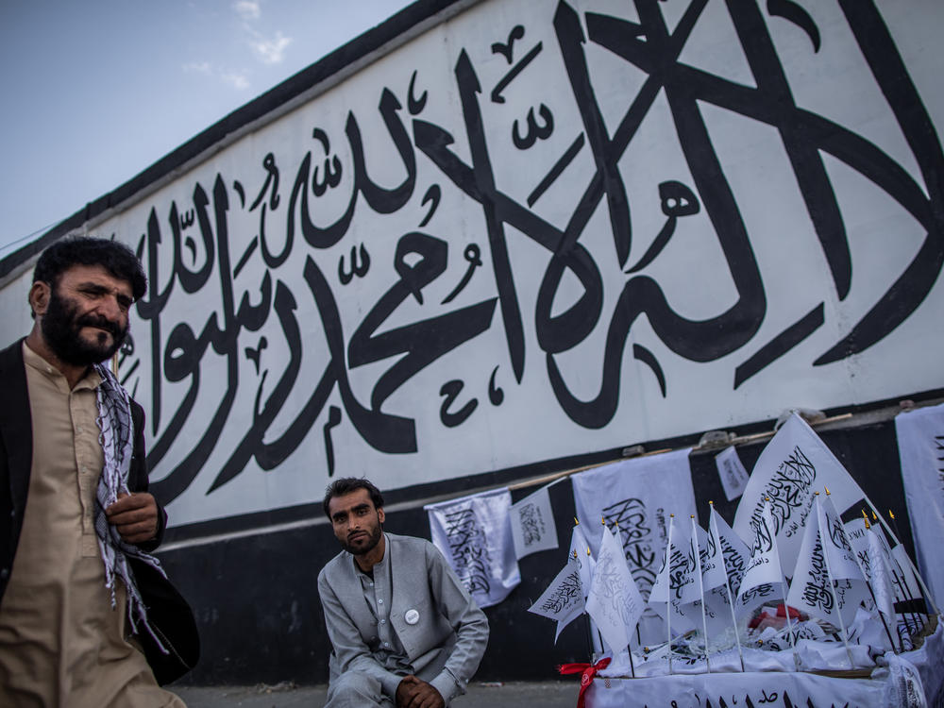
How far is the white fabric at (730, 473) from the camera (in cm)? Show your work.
Edges: (724, 450), (740, 496)
Physical size: about 25.7 cm
Size in pixels = sqrt((740 - 724)^2 + (496 - 450)^2) = 49 px
Focal length: about 690 px
Distance = focal length * physical size / size in pixels = 690 * 25.7 / 49 = 361.9 cm
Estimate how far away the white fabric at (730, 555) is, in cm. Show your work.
Edges: (710, 509), (738, 592)
Physical size: about 33.6 cm
Size in pixels = sqrt((738 - 710)^2 + (592 - 509)^2) = 88 px
Distance = focal length * physical size / size in pixels = 690 * 33.6 / 88 = 263.5 cm
